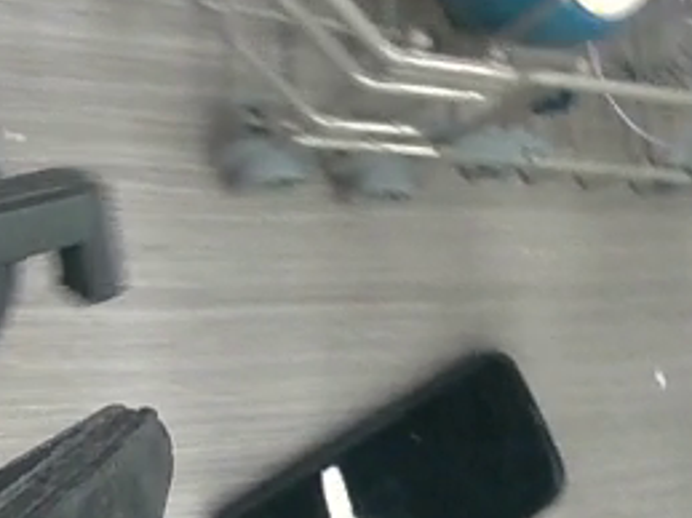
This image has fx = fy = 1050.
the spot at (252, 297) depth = 16.4 in.
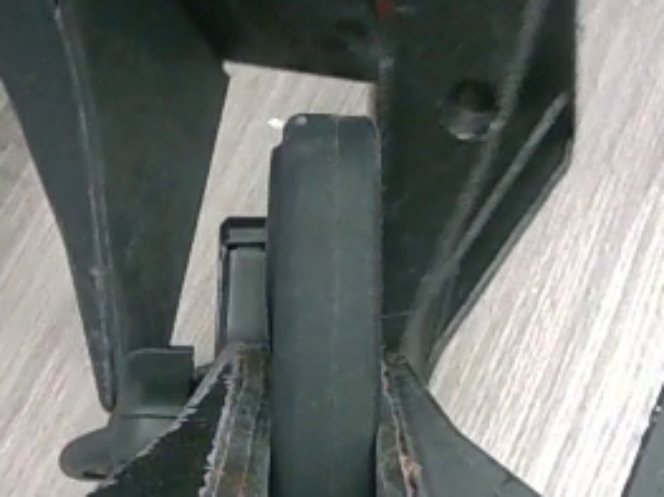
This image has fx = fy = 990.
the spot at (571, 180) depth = 16.1 in.
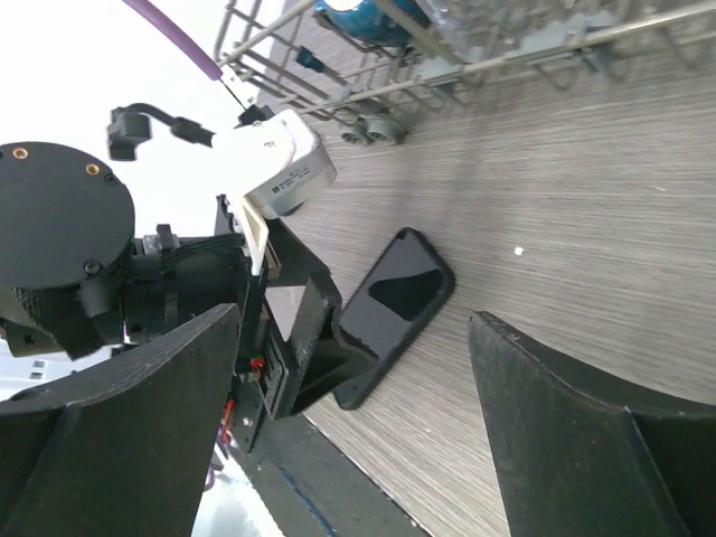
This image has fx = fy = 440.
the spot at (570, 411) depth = 3.1 in.
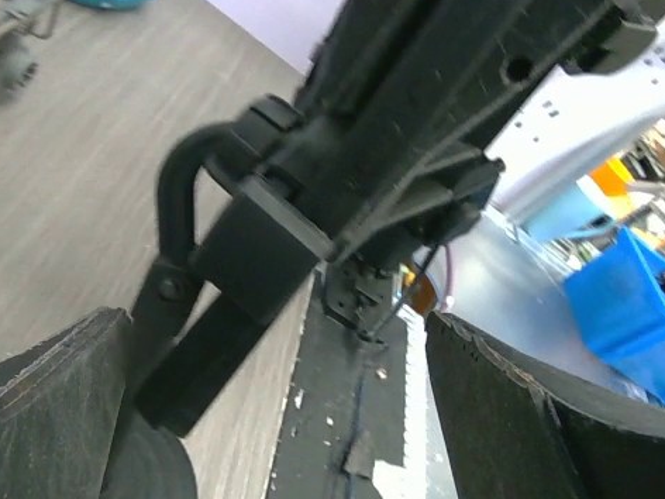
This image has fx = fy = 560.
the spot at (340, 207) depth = 4.4 in.
